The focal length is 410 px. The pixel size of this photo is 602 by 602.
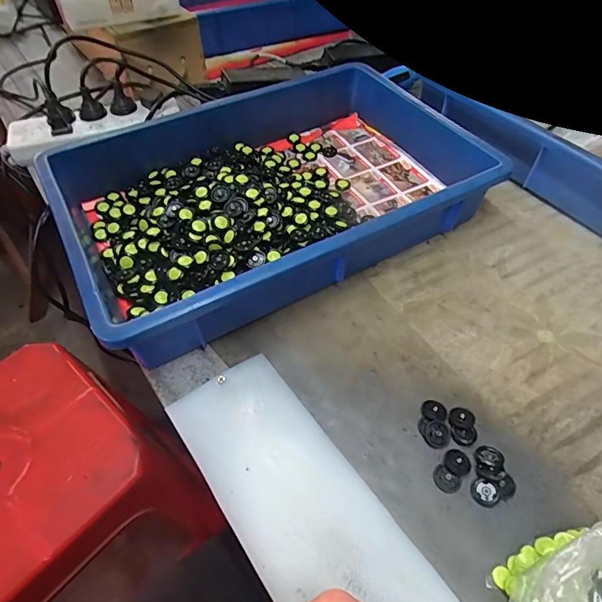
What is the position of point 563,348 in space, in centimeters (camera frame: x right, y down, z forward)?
(24.3, 4.4, 37.7)

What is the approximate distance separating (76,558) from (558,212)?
26.60 inches

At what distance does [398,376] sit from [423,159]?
299 mm

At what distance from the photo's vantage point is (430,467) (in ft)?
1.026

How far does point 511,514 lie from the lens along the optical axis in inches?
11.50

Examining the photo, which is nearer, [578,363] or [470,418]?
[470,418]

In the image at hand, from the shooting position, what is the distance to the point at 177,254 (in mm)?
392

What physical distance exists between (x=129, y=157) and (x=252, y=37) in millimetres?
418

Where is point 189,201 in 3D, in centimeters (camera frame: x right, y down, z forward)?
(-11.6, -10.3, 43.1)

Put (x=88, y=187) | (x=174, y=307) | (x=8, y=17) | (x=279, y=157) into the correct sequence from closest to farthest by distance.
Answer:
(x=174, y=307) < (x=88, y=187) < (x=279, y=157) < (x=8, y=17)

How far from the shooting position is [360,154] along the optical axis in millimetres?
546

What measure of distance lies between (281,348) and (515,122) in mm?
374

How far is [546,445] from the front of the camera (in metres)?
0.323

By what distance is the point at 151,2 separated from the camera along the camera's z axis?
21.86 inches

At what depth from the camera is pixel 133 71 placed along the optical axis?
1.850 feet

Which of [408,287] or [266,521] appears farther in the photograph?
[408,287]

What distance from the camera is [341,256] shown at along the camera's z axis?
0.377m

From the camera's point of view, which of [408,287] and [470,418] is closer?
[470,418]

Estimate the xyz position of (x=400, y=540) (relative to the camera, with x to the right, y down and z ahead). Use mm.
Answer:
(68, 164, 279)

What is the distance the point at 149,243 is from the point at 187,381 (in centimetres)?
14.7

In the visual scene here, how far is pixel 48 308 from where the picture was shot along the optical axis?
1117 mm

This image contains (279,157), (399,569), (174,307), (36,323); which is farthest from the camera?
(36,323)

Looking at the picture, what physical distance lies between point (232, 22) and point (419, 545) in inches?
30.79
